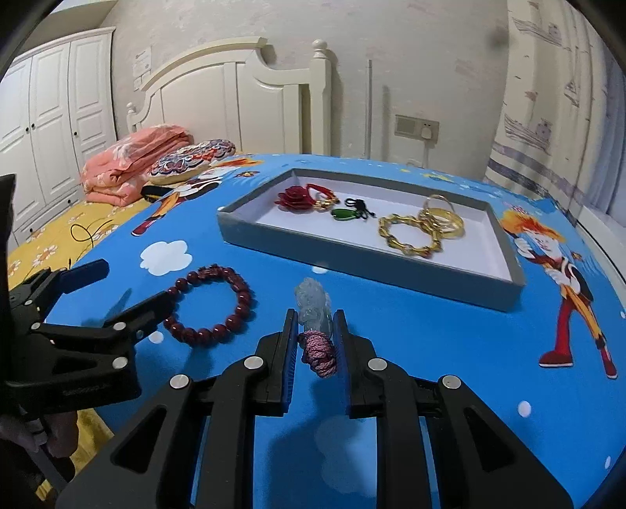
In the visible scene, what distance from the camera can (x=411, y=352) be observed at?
141 millimetres

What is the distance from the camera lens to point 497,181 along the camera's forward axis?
0.528 metres

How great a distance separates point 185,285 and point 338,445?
17.1cm

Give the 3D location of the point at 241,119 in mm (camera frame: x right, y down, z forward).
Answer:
(-352, -661, 975)

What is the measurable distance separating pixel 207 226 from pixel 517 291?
0.333 m

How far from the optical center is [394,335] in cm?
15.3

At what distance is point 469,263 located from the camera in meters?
0.206

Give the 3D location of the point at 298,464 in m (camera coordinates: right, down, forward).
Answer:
(-0.008, 0.104, 0.089)

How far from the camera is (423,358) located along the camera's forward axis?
0.136 m

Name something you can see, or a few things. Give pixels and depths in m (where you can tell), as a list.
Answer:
- pink braided cord [318, 350]
- pale jade pendant [313, 302]: 0.124 m
- green pendant [342, 215]: 0.276 m
- grey tray [352, 258]: 0.189 m
- gold chain bracelet [410, 235]

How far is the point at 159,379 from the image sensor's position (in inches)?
4.78

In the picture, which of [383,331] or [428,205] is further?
[428,205]

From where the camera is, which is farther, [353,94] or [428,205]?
[353,94]

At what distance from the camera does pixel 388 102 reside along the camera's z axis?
30.14 inches

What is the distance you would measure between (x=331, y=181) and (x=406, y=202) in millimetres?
110

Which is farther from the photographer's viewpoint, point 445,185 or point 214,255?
point 445,185

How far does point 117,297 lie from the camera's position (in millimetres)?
180
